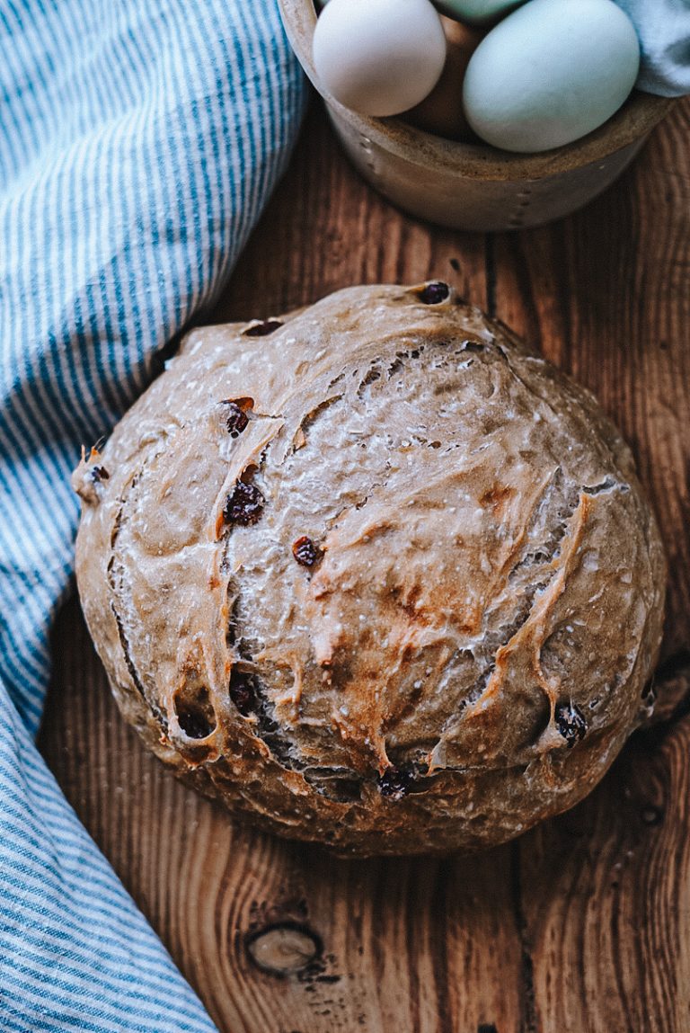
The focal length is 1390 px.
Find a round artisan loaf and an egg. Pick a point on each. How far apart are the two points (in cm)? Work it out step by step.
Round artisan loaf: at (372, 573), depth ≈ 48.1 cm
Egg: at (448, 87), depth ≈ 48.8 cm
Offset across the image ≈ 17.3 cm
Depth offset = 48.8 − 48.1 = 0.7 cm
Total distance = √(offset across the image² + depth offset²) = √(17.3² + 0.7²) = 17.3 cm
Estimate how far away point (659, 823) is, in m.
0.582
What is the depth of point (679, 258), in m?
0.587
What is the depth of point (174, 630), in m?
0.497
